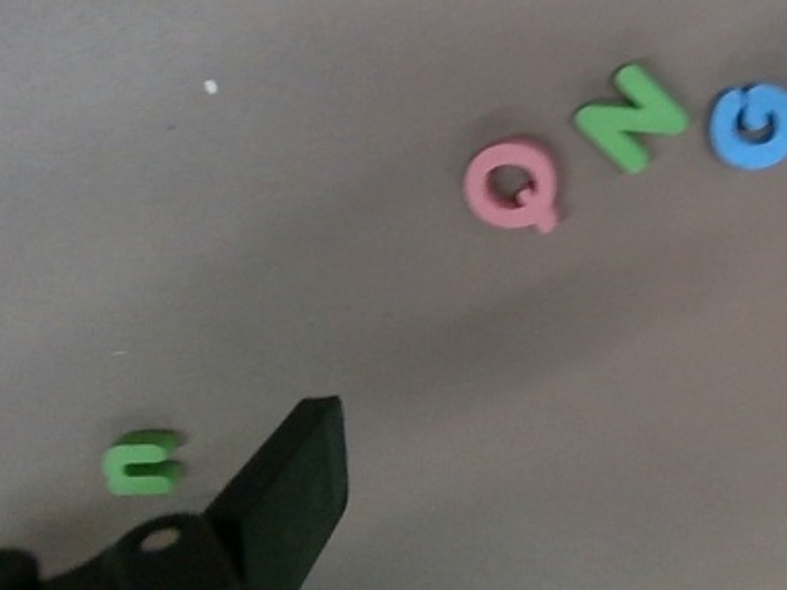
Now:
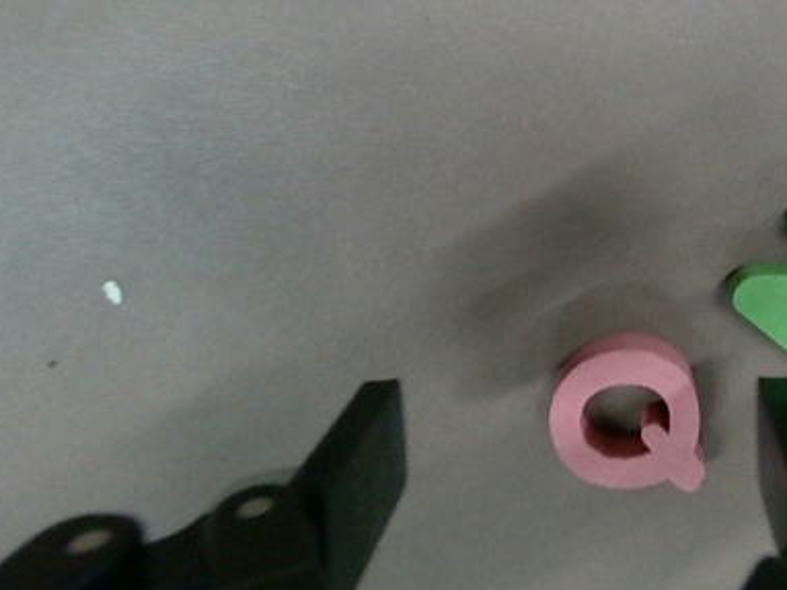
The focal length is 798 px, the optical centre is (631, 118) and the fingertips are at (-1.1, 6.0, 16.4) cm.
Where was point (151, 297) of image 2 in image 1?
[233, 94]
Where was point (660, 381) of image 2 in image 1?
[533, 164]
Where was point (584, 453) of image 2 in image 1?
[482, 203]
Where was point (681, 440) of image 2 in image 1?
[542, 201]
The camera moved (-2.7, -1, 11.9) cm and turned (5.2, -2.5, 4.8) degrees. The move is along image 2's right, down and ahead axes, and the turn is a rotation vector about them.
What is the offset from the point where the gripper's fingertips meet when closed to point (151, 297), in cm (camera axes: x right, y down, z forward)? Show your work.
Match in image 1: (233, 94)
Lens distortion: small
Corrected for the turn = (233, 94) rotated by (-5.2, 2.5, -4.8) degrees = (277, 198)
Disparity in x = 277 - 151 = 126 px
Pixels from centre = 277 - 631 = -354 px
Depth = (focal length * move right - pixels from centre * move ahead) / disparity = (798 * (-2.7) - (-354) * 11.9) / 126 = (-2154.6 - (-4212.6)) / 126 = 2058 / 126 = 16.3 cm
Right of the camera = (x - centre x) * depth / focal length = (151 - 631) * 16.3 / 798 = -9.8 cm
Down from the camera = (y - centre y) * depth / focal length = (297 - 118) * 16.3 / 798 = 3.7 cm
Offset = (right, down, depth) - fingertips = (-9.8, 3.7, 16.3) - (-1.1, 6.0, 16.4) = (-8.7, -2.3, -0.1) cm
Would closing now pinch that exact spot? no
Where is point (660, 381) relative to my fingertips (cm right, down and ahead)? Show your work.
Match in image 1: (533, 164)
Lens distortion: small
Corrected for the turn = (533, 164) rotated by (-5.2, 2.5, -4.8) degrees = (575, 243)
Disparity in y = 243 - 381 = -138 px
Pixels from centre = 243 - 118 = 125 px
Depth = (focal length * move down - pixels from centre * move ahead) / disparity = (798 * (-1) - 125 * 11.9) / (-138) = (-798 - 1487.5) / (-138) = -2285.5 / (-138) = 16.6 cm
Right of the camera = (x - centre x) * depth / focal length = (660 - 631) * 16.6 / 798 = 0.6 cm
Down from the camera = (y - centre y) * depth / focal length = (381 - 118) * 16.6 / 798 = 5.5 cm
Offset = (right, down, depth) - fingertips = (0.6, 5.5, 16.6) - (-1.1, 6.0, 16.4) = (1.7, -0.5, 0.2) cm
Would closing now pinch that exact spot? yes
